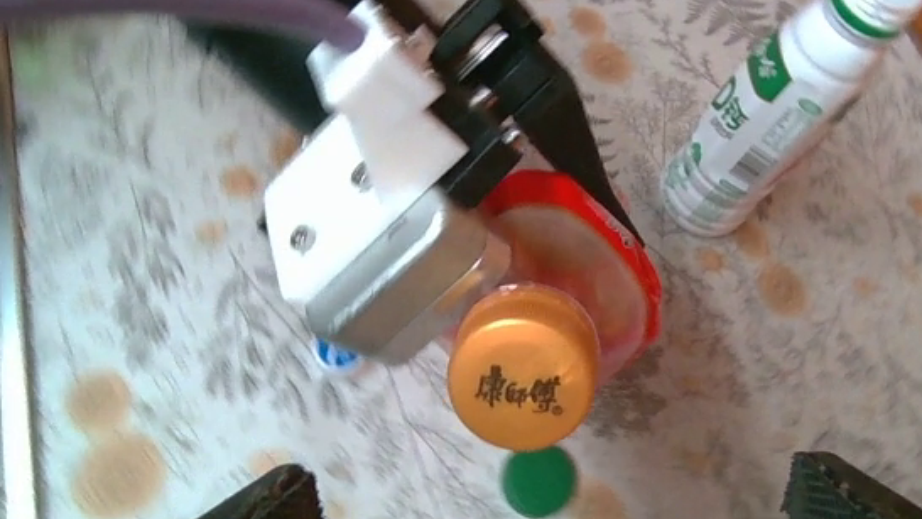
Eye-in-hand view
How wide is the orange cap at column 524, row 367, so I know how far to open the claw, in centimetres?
About 2.9 cm across.
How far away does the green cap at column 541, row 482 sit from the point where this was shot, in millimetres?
The green cap at column 541, row 482 sits about 355 mm away.
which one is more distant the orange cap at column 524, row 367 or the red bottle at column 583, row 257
I think the red bottle.
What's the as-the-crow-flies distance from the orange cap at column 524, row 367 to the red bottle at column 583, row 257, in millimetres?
Approximately 45 mm.
